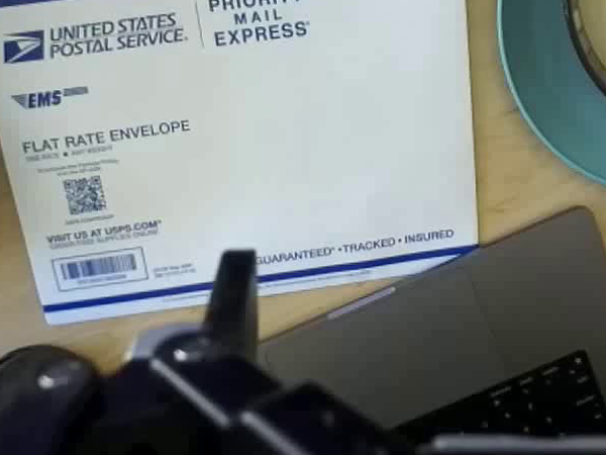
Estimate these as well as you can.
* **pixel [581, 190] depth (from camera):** 53.5 centimeters
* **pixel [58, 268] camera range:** 52.6 centimeters
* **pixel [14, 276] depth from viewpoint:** 52.7 centimeters
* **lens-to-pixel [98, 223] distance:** 51.7 centimeters
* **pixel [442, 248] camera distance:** 54.3 centimeters
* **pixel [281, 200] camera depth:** 52.3 centimeters
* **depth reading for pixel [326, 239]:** 53.6 centimeters
